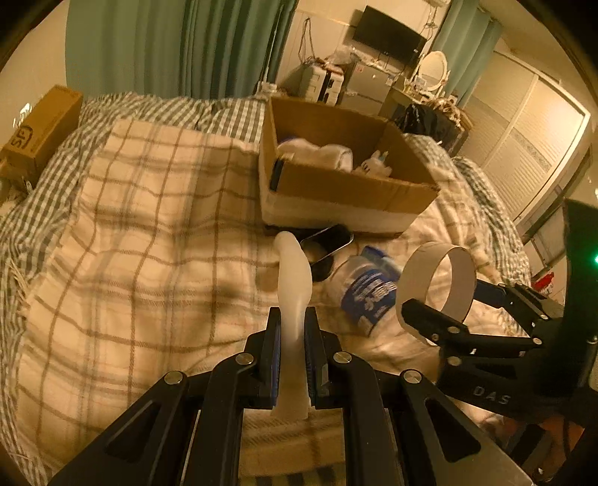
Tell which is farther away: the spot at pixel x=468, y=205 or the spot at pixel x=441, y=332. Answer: The spot at pixel x=468, y=205.
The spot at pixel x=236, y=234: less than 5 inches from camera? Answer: No.
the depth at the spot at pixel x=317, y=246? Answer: About 10 inches.
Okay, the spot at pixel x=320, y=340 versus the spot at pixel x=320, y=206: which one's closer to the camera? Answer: The spot at pixel x=320, y=340.
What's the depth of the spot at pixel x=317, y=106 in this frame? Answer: About 12 inches.
